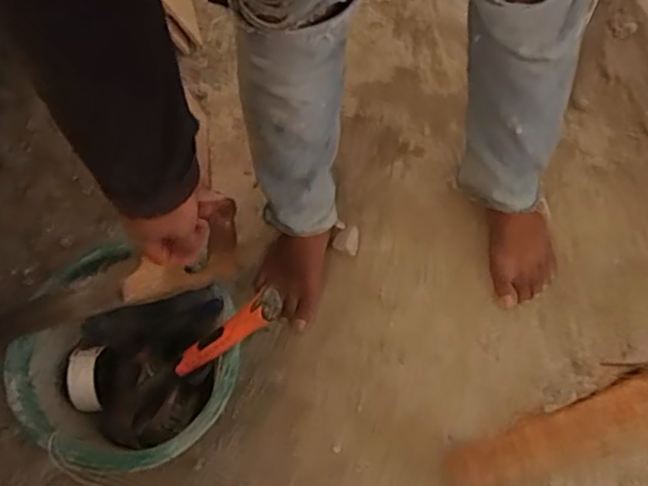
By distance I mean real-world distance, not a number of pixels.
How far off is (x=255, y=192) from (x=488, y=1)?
47.9 centimetres

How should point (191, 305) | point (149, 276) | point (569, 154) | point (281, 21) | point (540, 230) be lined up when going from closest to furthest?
1. point (281, 21)
2. point (149, 276)
3. point (191, 305)
4. point (540, 230)
5. point (569, 154)

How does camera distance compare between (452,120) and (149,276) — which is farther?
(452,120)

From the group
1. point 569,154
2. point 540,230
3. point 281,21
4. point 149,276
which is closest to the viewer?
point 281,21

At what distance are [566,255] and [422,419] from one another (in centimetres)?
33.7

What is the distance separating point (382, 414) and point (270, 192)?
338 millimetres

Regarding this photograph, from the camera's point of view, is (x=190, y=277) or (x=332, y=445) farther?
(x=332, y=445)

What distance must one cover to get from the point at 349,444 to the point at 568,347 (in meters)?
0.34

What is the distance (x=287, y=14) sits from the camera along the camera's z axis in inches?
23.13

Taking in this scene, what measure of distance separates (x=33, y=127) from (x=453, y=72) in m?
0.72

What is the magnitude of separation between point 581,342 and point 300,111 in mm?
519

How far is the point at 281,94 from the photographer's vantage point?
67.2 cm

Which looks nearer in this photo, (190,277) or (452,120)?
(190,277)

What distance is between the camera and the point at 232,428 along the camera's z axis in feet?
2.79

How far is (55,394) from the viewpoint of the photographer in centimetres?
76.5

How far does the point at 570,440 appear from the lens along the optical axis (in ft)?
1.93

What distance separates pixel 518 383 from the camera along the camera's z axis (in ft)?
2.94

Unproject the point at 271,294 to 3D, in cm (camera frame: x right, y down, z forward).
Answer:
(-5.5, 5.4, 65.6)

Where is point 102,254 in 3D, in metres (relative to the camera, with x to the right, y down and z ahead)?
(-0.280, 0.014, 0.789)

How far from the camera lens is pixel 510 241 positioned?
93.3 cm

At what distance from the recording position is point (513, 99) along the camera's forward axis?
79.5 cm

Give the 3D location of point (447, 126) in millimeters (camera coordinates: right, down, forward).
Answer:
(199, -186, 1069)

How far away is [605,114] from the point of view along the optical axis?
1.09 meters
